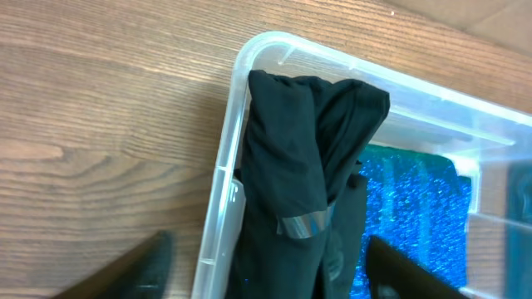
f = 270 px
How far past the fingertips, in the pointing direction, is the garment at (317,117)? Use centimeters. About 9.5 cm.
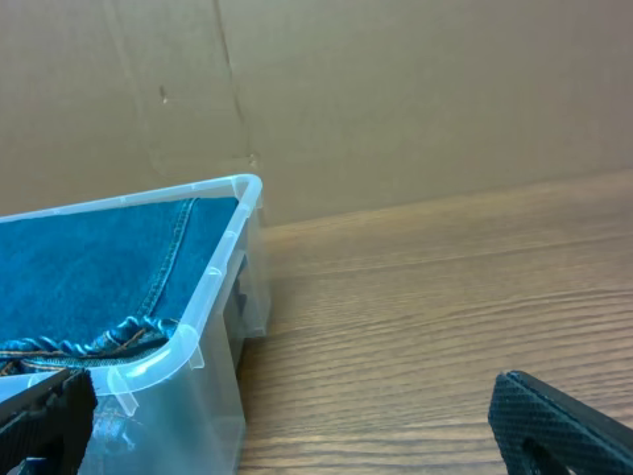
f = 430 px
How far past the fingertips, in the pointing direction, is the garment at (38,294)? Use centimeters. About 19.0 cm.
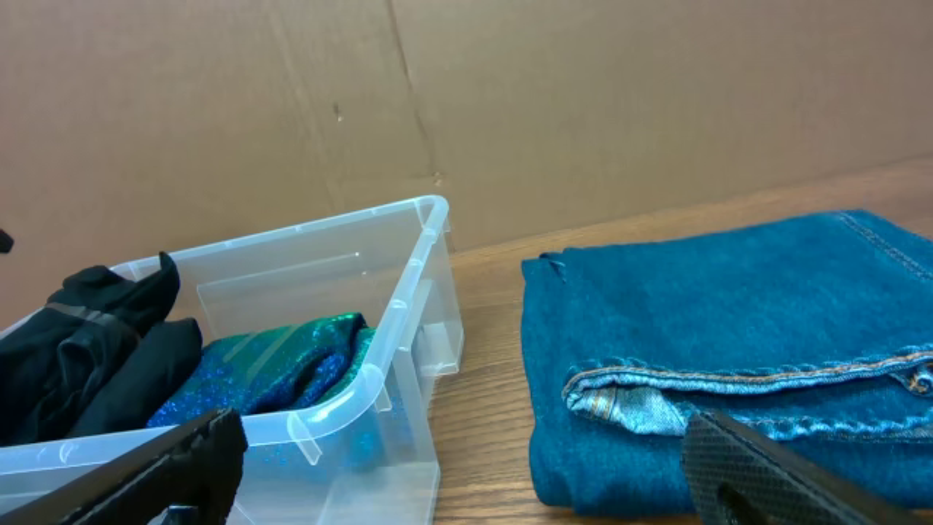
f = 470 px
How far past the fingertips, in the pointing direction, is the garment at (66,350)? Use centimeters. About 24.5 cm.
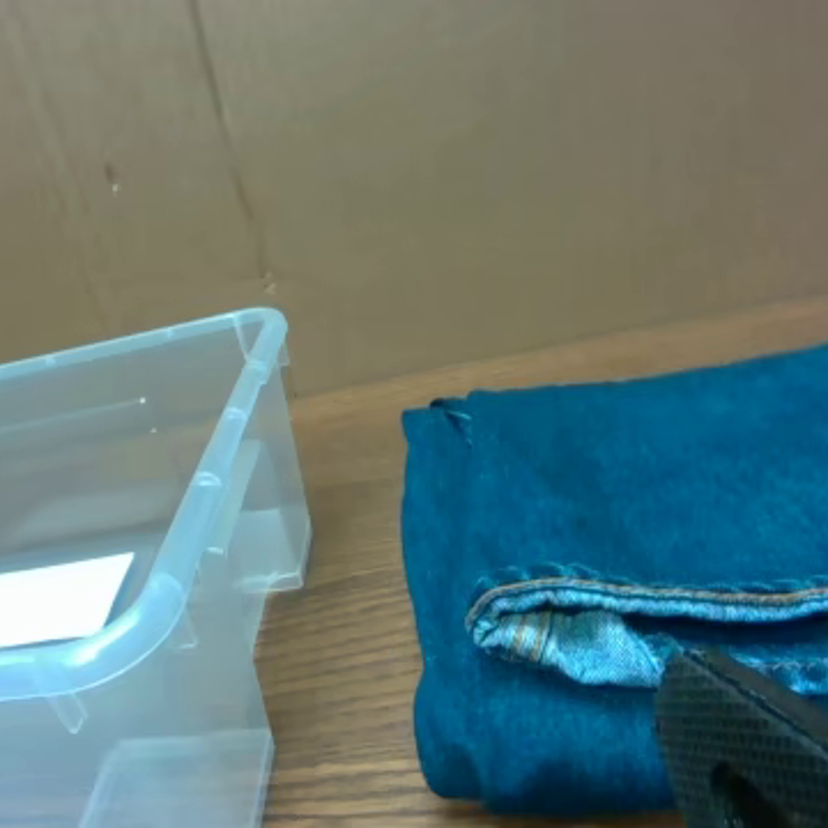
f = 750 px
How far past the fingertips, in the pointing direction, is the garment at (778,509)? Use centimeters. About 18.6 cm.
